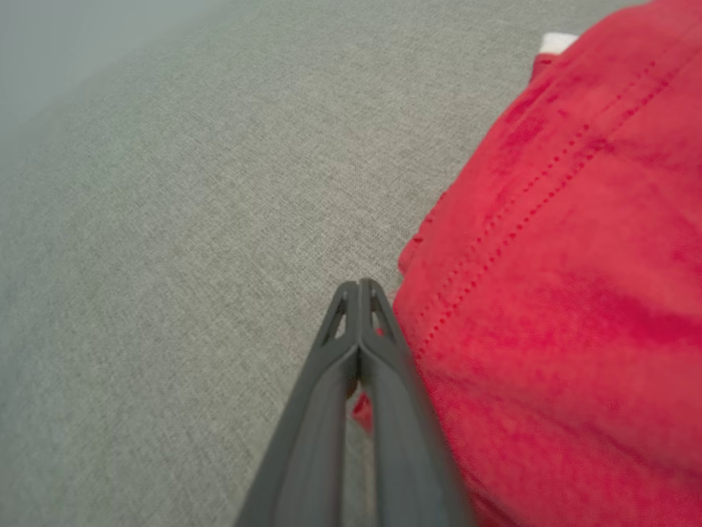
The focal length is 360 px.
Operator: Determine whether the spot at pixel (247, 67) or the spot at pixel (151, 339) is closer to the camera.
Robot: spot at pixel (151, 339)
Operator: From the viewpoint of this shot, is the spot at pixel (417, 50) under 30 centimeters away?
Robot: Yes.
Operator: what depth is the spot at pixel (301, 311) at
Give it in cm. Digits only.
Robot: 12.0
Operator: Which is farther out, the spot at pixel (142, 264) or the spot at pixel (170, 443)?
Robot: spot at pixel (142, 264)
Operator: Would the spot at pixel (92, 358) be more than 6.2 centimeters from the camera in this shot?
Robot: Yes.
